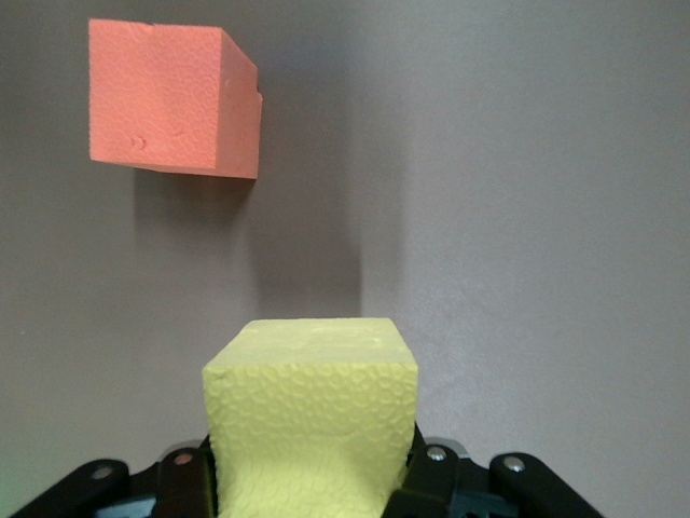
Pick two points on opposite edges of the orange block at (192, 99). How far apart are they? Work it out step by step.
True span ≈ 8.1 cm
Edges: (90, 93), (261, 104)
Span in pixels = √((261 - 90)² + (104 - 93)²) = 171 px
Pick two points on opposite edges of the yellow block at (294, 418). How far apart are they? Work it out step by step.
True span ≈ 5.4 cm
Edges: (208, 418), (414, 418)
Span in pixels = 414 - 208 = 206 px
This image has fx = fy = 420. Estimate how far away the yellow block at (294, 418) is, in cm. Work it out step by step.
Distance = focal length · true span / span in pixels = 420 · 5.4 / 206 = 11.0 cm
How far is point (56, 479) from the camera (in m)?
0.276
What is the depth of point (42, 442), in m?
0.272
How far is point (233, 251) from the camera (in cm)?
24.7
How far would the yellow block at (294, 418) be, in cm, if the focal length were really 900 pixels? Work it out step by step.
Distance = focal length · true span / span in pixels = 900 · 5.4 / 206 = 23.6 cm
